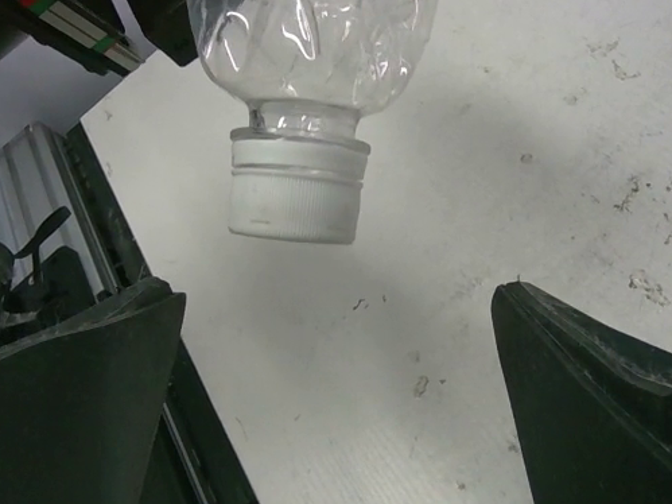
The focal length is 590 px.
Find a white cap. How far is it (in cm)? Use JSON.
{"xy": [298, 174], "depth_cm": 13.2}
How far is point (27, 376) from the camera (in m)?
0.083
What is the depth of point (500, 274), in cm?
31.8
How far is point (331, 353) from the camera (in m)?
0.338
